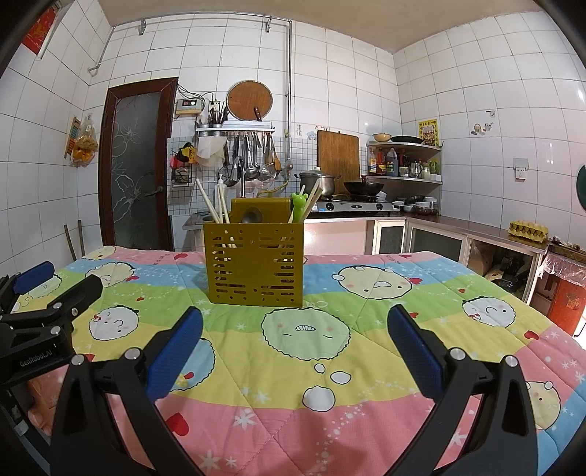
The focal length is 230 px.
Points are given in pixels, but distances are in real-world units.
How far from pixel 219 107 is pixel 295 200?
1.55 metres

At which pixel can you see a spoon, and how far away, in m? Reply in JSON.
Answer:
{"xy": [250, 215], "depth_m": 0.387}

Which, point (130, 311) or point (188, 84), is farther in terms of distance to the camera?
point (188, 84)

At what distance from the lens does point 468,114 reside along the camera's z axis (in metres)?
1.28

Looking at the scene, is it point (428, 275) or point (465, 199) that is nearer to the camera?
point (428, 275)

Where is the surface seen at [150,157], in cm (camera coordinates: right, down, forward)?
(-108.0, -62.5, 136.5)

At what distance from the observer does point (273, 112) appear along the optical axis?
5.252 feet

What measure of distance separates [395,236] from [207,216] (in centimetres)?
132.5

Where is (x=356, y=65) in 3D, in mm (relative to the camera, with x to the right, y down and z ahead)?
(649, -1801, 1746)

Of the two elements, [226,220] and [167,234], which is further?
[167,234]

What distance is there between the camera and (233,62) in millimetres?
1381

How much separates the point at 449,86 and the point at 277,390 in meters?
2.46

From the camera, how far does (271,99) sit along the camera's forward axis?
155.8 centimetres

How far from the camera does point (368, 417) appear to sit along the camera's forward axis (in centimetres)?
13.7

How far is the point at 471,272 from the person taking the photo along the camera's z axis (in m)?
0.37

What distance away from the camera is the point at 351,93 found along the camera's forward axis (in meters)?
1.80

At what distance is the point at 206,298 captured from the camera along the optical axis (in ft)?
1.12

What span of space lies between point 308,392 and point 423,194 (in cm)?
223.1
